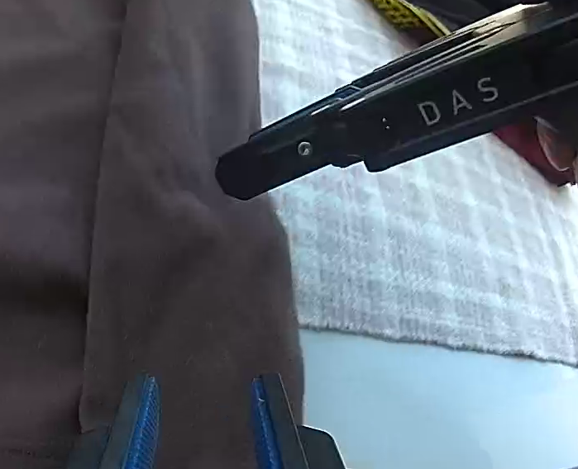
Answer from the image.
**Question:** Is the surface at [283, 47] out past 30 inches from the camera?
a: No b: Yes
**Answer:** a

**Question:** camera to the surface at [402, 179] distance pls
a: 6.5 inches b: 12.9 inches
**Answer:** b

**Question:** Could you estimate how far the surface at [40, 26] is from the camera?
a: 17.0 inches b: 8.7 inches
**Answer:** b

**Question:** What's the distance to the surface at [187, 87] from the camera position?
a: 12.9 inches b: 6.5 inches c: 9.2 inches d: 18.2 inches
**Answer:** c

